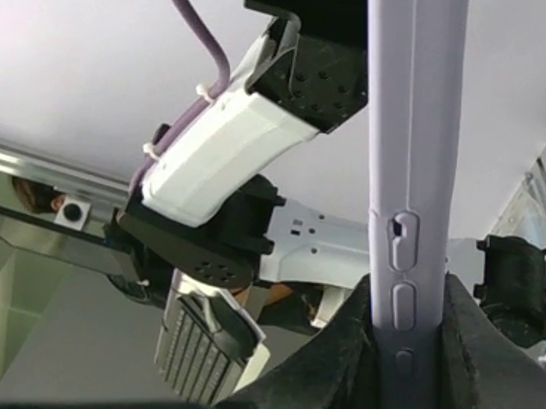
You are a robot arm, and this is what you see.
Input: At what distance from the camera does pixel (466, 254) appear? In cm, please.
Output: ~56.9 cm
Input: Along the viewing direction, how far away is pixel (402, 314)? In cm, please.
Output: ~10.4 cm
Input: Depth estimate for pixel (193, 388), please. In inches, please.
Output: ~42.6 in
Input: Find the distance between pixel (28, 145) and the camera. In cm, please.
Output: ~95.0 cm
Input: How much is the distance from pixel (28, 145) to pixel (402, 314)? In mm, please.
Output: ~917 mm
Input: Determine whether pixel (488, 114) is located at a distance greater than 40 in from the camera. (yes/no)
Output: no
